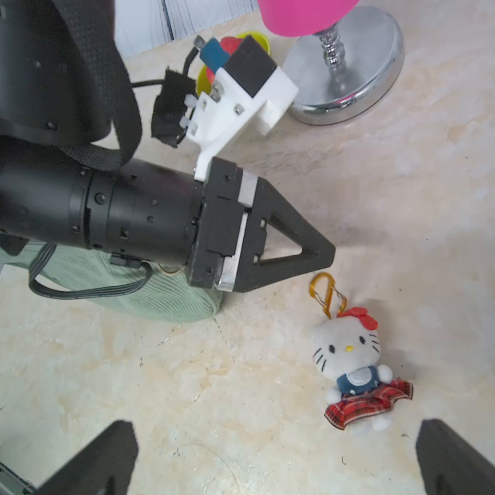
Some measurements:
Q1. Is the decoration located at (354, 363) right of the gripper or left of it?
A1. right

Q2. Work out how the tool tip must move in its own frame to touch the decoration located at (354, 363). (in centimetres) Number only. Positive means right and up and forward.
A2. 5.5, -7.5, 9.7

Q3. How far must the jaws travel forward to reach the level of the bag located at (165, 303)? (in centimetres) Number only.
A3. 17.7

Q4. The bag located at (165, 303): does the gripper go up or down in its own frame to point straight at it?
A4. down

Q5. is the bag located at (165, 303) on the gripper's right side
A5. no

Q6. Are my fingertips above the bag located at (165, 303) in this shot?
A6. no

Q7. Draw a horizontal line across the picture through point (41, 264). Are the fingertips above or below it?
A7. below

